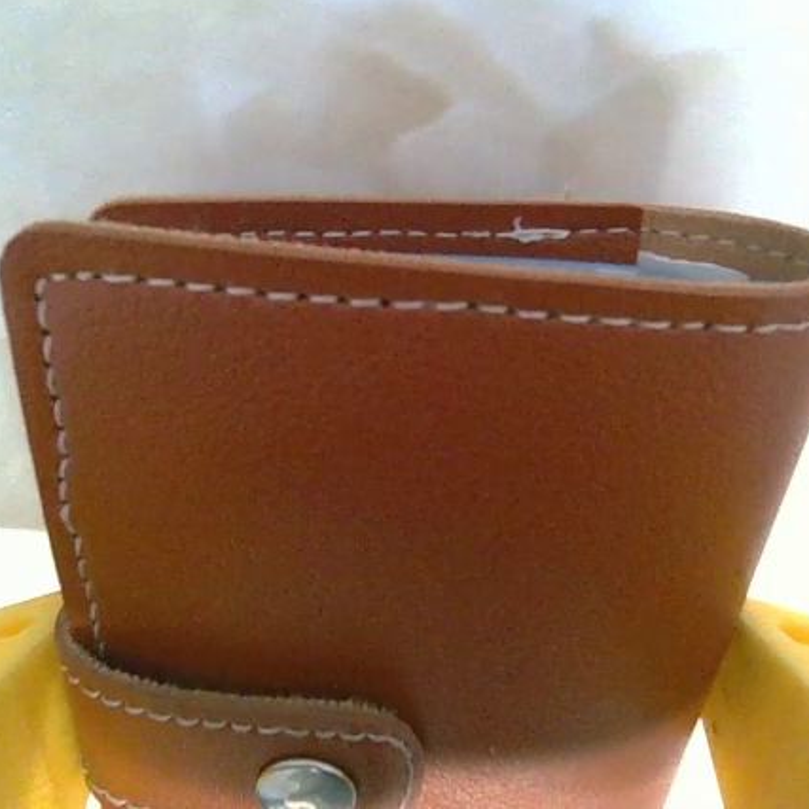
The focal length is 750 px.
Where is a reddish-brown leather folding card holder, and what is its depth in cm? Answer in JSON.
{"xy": [413, 468], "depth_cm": 6.4}
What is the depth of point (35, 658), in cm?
7.4
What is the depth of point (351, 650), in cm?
7.3
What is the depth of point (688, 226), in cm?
7.9
